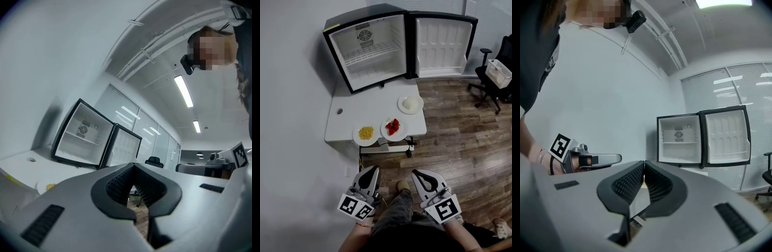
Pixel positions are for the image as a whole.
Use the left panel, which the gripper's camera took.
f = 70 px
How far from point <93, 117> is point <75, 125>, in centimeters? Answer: 18.8
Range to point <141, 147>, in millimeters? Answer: 2138
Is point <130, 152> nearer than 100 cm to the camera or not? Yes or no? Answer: yes
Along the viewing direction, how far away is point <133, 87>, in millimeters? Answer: 2200
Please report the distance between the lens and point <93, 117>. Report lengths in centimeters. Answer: 71.9
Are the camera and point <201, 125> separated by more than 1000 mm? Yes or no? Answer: yes
